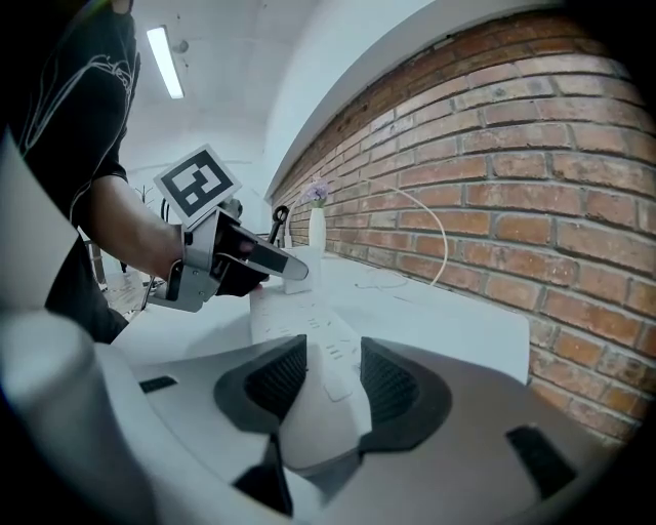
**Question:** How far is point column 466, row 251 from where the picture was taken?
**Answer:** Approximately 265 mm.

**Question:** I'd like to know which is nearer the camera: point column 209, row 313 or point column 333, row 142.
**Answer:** Point column 209, row 313 is closest.

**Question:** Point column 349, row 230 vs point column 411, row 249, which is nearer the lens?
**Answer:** Point column 411, row 249 is closer.

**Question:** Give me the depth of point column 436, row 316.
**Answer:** I'd say 211 mm.

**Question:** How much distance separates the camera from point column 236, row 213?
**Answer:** Roughly 167 mm.

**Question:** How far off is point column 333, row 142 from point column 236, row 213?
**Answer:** Roughly 780 mm.

